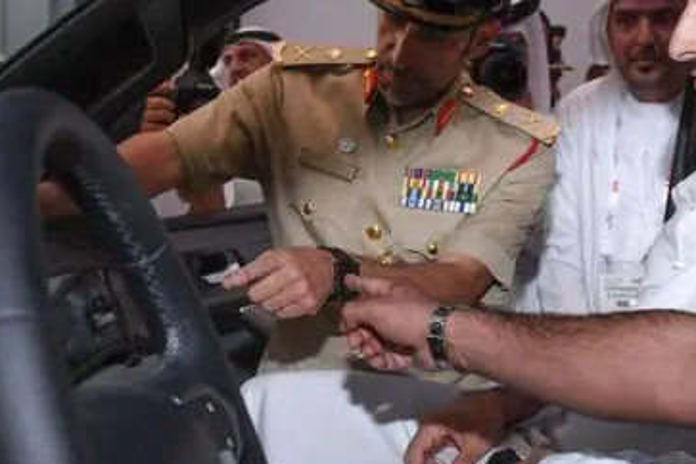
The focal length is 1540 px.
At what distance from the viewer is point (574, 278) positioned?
9.66ft

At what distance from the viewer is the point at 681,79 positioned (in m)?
3.01

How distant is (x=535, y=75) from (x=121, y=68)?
2.65 metres

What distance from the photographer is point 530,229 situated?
9.40 feet

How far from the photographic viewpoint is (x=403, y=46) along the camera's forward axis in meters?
2.80

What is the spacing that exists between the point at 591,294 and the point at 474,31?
54 cm

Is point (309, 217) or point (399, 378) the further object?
point (309, 217)

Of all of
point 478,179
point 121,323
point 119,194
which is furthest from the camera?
point 478,179

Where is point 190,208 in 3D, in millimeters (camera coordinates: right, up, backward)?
(-410, 62, -4006)

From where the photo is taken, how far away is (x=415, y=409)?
2.29 m

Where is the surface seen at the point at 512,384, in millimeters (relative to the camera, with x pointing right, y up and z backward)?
(201, -186, -1867)

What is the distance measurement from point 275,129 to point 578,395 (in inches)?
49.9

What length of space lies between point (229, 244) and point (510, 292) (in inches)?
38.2

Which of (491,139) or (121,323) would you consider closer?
(121,323)

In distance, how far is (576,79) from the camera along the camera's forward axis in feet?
23.9

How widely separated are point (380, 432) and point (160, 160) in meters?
0.82

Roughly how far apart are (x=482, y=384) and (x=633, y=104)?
0.73 metres

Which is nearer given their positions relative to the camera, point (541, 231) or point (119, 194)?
point (119, 194)

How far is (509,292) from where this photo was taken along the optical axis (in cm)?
281

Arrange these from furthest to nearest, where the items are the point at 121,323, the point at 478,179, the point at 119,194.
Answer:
1. the point at 478,179
2. the point at 121,323
3. the point at 119,194

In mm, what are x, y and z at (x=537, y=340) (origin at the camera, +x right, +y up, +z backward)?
(228, -130, -1846)

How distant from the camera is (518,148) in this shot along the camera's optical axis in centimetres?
288

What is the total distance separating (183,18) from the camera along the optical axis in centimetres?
216
